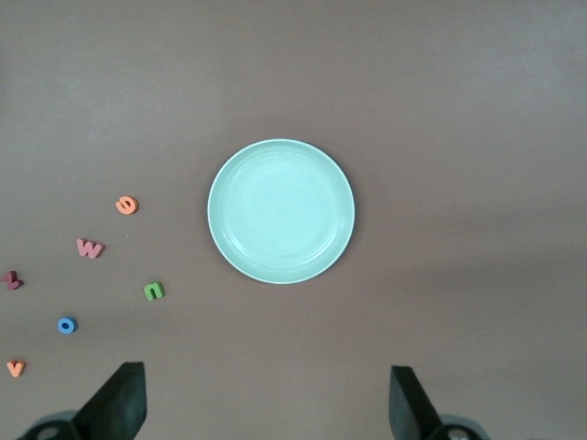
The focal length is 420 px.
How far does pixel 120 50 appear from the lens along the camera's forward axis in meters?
0.554

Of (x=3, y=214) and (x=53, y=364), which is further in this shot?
(x=53, y=364)

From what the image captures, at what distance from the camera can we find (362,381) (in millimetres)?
633

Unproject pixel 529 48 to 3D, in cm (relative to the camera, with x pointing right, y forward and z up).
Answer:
(30.7, 53.5, 22.3)

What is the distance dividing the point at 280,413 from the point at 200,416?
0.417 ft

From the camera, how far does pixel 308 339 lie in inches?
24.53

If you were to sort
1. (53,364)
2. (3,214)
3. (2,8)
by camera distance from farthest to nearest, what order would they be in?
(53,364), (3,214), (2,8)

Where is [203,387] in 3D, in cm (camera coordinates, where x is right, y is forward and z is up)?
(-14.1, 64.7, -26.2)

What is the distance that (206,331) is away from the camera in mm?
628

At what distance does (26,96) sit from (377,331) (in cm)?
59.6

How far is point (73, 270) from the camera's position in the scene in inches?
24.29

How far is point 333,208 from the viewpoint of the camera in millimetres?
573

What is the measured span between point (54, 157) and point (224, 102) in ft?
0.833

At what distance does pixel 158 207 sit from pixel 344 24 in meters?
0.353

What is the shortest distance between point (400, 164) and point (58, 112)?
1.554 ft

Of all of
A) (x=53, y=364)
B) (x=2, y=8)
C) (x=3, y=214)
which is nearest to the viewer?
(x=2, y=8)

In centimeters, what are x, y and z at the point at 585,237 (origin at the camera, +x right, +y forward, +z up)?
(41.2, 57.7, -2.4)

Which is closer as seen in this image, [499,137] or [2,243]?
[499,137]

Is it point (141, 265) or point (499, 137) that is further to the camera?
point (141, 265)

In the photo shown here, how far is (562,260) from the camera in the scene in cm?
58.5

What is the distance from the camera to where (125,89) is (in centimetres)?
56.4

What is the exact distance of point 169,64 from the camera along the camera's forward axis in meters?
0.555

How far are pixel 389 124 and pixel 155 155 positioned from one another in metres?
0.323
